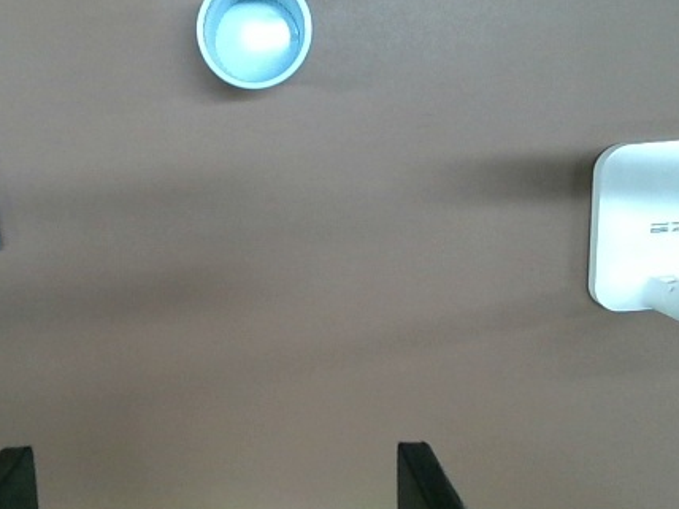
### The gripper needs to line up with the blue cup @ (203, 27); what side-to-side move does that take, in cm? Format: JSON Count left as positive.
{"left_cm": 2.8}

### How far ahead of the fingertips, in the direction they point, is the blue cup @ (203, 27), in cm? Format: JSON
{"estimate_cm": 34.4}

